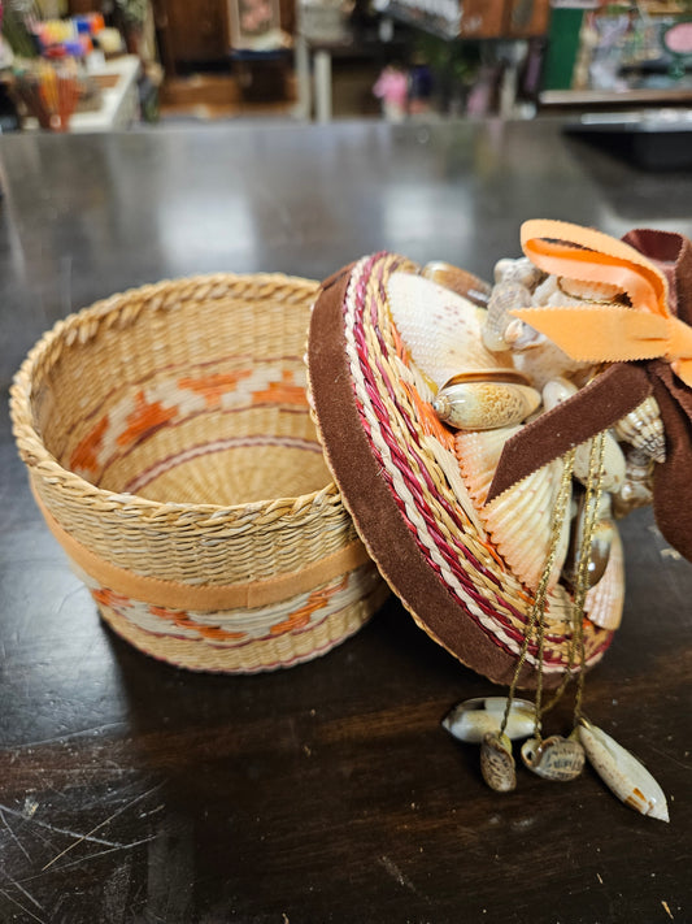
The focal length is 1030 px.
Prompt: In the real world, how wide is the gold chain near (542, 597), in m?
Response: approximately 0.003 m

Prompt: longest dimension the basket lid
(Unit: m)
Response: approximately 0.145 m

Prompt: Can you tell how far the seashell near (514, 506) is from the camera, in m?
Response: approximately 0.345 m

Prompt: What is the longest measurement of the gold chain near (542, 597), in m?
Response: approximately 0.099 m

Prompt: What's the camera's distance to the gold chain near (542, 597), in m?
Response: approximately 0.349 m

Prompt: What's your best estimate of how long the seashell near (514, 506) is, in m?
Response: approximately 0.057 m

